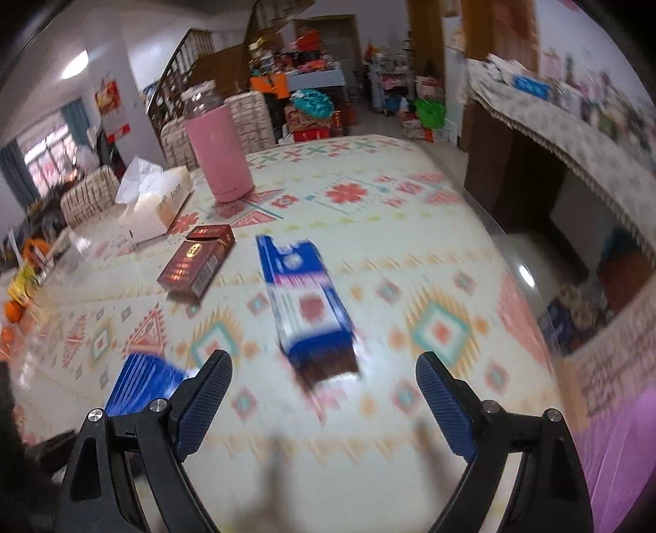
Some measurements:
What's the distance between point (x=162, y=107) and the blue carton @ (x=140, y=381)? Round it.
377 centimetres
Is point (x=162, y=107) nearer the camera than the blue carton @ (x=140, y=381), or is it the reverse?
the blue carton @ (x=140, y=381)
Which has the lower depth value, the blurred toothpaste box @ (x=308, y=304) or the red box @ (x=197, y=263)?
the blurred toothpaste box
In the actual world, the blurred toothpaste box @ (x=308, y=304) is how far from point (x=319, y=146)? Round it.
39 centimetres
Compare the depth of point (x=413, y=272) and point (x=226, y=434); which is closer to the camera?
point (x=226, y=434)
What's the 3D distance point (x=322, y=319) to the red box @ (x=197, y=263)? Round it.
15 centimetres
